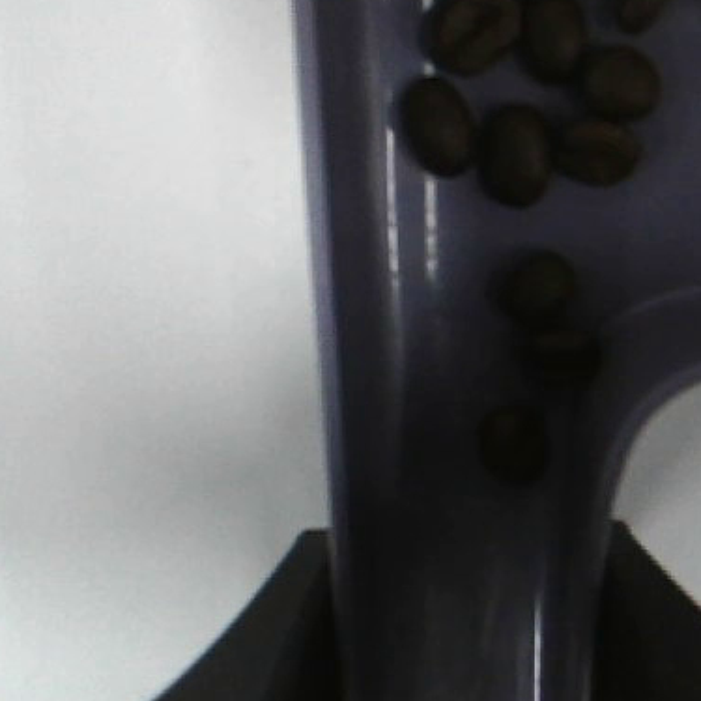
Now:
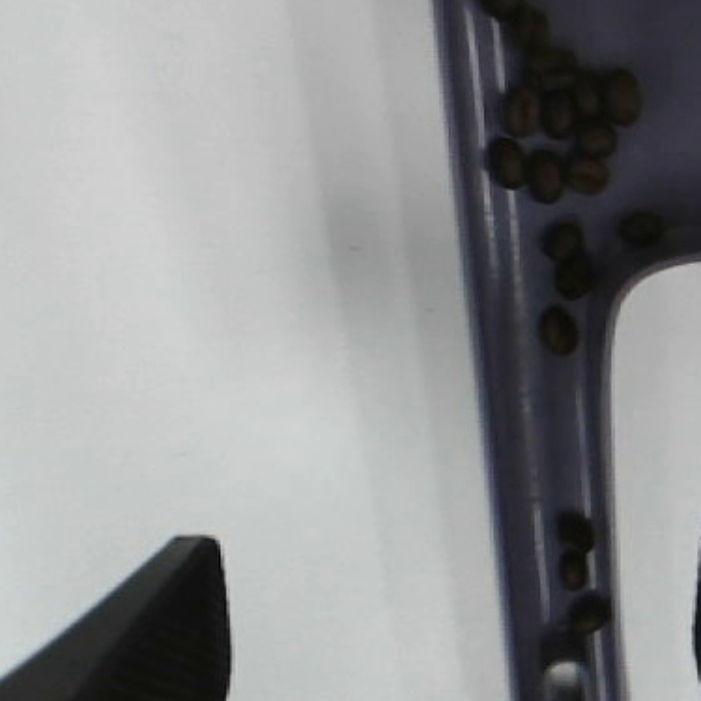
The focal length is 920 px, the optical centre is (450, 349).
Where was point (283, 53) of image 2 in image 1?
out of view
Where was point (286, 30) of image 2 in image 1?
out of view
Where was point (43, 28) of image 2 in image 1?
out of view
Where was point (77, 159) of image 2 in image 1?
out of view
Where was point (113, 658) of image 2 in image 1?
on the gripper
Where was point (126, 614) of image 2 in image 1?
on the gripper
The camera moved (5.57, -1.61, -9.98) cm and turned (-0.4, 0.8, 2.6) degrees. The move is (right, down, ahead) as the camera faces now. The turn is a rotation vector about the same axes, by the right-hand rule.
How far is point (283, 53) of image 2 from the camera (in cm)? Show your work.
Match in image 1: out of view, so can't triangulate
Depth ≈ 20.2 cm
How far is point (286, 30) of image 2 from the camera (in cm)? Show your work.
Match in image 1: out of view, so can't triangulate
Depth ≈ 20.1 cm
